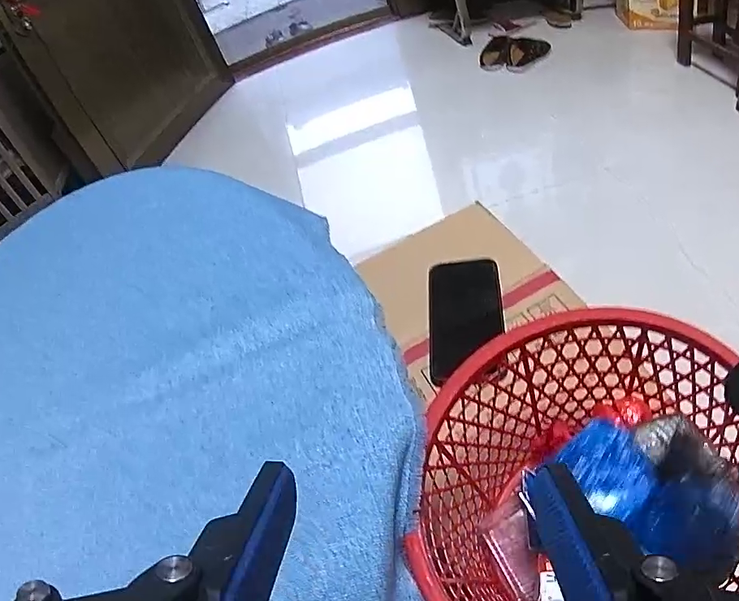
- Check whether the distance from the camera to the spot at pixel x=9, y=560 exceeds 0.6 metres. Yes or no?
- No.
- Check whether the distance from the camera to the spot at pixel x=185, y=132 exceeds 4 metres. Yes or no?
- No.
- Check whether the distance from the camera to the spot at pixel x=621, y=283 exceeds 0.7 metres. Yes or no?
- Yes.
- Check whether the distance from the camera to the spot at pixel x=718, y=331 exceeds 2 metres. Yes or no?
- No.
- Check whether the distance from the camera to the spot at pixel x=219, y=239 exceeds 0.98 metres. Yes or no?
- No.
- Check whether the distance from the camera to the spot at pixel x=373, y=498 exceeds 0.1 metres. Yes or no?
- Yes.
